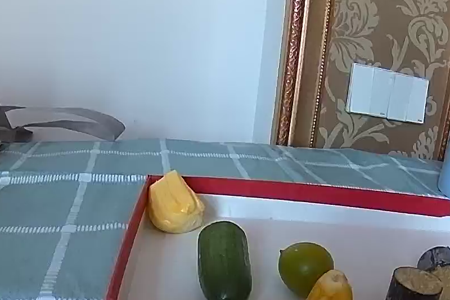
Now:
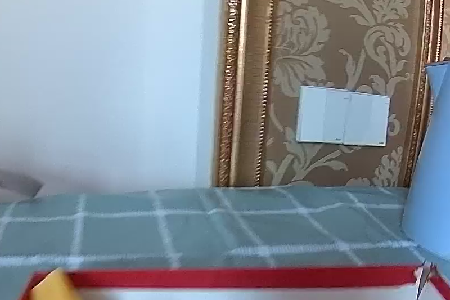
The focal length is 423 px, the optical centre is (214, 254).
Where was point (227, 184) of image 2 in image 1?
[285, 143]
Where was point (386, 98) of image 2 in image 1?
[425, 81]
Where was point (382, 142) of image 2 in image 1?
[420, 119]
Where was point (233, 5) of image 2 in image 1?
out of view
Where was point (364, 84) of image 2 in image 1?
[406, 67]
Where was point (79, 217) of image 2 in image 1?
[163, 154]
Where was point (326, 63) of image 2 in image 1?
[375, 45]
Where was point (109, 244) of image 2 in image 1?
[196, 173]
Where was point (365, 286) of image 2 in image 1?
[414, 213]
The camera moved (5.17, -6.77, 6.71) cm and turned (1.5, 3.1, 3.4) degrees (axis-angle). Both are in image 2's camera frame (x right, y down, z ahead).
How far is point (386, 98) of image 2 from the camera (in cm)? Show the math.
In image 1: (425, 81)
Lens distortion: too large to triangulate
Estimated depth ≈ 64.4 cm
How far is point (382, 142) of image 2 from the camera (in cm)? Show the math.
In image 1: (420, 119)
Lens distortion: too large to triangulate
Estimated depth ≈ 68.0 cm
